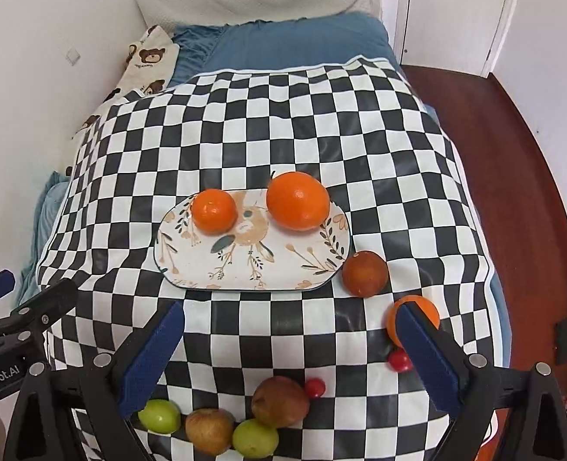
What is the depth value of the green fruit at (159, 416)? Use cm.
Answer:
Approximately 26.3 centimetres.
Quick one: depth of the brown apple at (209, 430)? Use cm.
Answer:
Maybe 24.8 centimetres.
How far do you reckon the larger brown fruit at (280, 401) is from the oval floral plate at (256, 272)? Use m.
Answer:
Somewhere around 0.168 metres.
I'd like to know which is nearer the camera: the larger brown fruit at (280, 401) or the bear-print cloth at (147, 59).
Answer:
The larger brown fruit is nearer.
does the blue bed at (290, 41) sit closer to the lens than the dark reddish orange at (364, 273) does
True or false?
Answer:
False
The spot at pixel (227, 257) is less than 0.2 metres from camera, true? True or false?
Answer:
False
